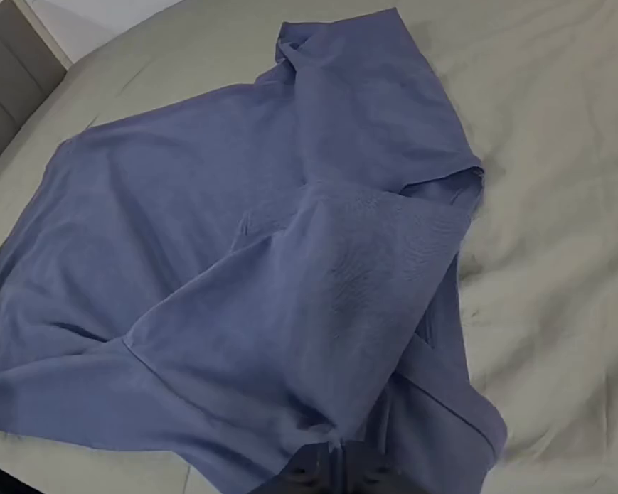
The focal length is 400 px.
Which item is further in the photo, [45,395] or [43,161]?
[43,161]

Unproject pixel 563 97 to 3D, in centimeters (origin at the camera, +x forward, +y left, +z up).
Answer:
(28.7, -21.5, 13.3)

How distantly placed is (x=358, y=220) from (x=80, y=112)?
739mm

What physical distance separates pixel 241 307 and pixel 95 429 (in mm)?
160

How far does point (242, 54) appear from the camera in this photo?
1.766 ft

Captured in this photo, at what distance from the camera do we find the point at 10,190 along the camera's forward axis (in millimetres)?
654

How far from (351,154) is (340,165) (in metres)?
0.015

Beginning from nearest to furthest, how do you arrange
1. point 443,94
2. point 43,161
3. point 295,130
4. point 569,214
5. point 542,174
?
point 569,214 → point 542,174 → point 443,94 → point 295,130 → point 43,161

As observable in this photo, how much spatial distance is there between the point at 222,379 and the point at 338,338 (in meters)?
0.075

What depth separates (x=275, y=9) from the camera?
2.048 feet

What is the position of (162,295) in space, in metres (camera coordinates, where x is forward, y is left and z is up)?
(0.300, 0.114, -0.036)

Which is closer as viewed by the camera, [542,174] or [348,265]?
[348,265]

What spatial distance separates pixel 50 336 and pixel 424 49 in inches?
18.60

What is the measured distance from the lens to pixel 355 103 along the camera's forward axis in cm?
34.5

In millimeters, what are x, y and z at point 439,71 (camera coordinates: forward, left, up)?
(357, -124, 173)

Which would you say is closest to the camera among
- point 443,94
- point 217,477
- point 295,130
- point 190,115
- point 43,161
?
point 217,477

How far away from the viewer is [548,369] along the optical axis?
0.181 m

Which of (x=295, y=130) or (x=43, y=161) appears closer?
(x=295, y=130)

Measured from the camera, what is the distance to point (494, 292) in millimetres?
218

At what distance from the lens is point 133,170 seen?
1.435 ft

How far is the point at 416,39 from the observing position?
40.7 centimetres

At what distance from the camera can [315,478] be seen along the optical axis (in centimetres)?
8.5

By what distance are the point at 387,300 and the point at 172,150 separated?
1.064ft
